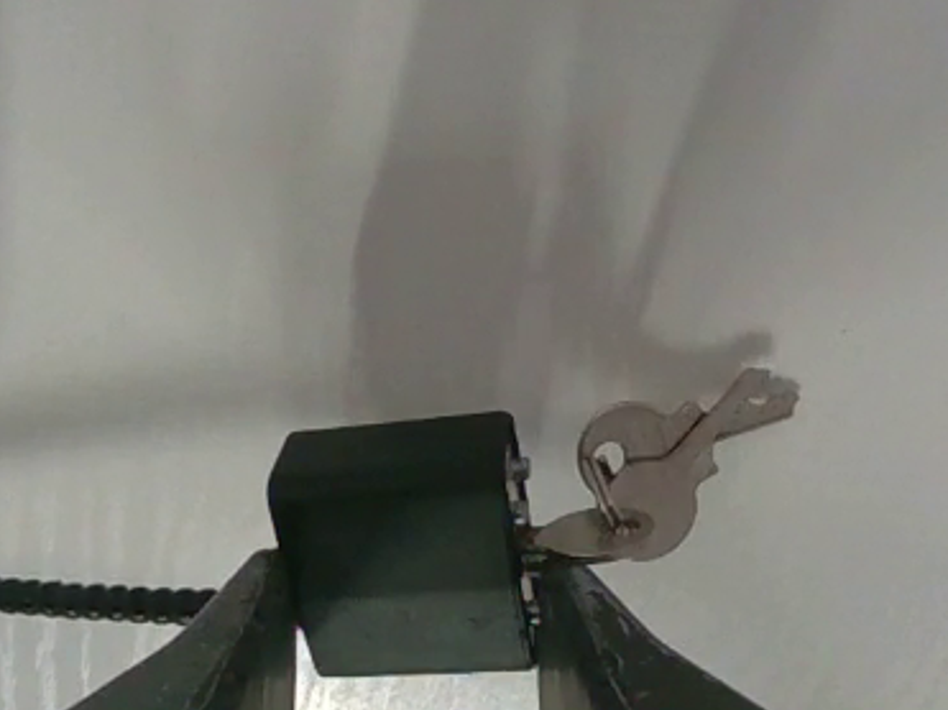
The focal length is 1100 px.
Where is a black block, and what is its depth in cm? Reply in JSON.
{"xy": [394, 494], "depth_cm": 14.0}
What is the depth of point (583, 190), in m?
0.148
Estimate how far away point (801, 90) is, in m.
0.139
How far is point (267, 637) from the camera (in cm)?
11.5
